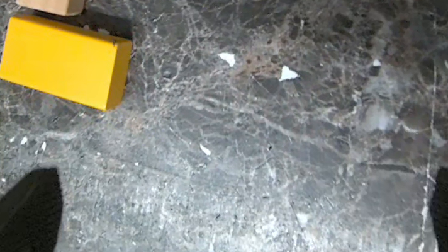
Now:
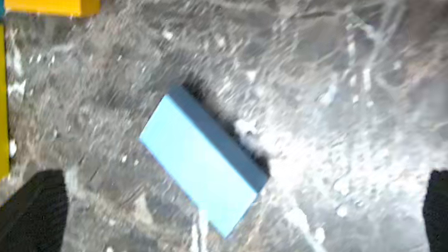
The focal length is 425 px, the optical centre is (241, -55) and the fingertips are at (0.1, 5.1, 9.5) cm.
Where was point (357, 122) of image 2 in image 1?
out of view
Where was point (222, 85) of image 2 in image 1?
[265, 223]
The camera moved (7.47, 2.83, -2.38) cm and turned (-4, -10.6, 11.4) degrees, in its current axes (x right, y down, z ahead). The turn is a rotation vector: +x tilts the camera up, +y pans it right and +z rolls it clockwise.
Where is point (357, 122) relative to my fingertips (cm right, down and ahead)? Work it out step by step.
Match in image 1: out of view, so can't triangulate
Depth by eye ~ 18.3 cm
Right of the camera ~ 5.0 cm
Down from the camera ~ 7.1 cm
Offset = (right, down, depth) - fingertips = (5.0, 7.1, 18.3) - (0.1, 5.1, 9.5) = (4.9, 2.0, 8.8) cm
Between the fingers? no
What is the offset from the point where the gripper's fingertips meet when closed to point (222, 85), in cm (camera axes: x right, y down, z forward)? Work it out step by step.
Match in image 1: (265, 223)
Lens distortion: small
With the camera's turn undone = (265, 223) rotated by (4, 10.6, -11.4) degrees = (395, 175)
Shift in x = 395 - 222 = 173 px
Pixels from centre = 395 - 241 = 154 px
Depth = (focal length * move right - pixels from centre * move ahead) / shift = (425 * 7.47 - 154 * (-2.38)) / 173 = (3174.75 - (-366.52)) / 173 = 3541.27 / 173 = 20.5 cm
Right of the camera ~ -0.9 cm
Down from the camera ~ 6.3 cm
Offset = (right, down, depth) - fingertips = (-0.9, 6.3, 20.5) - (0.1, 5.1, 9.5) = (-1.0, 1.2, 11.0) cm
Between the fingers? no
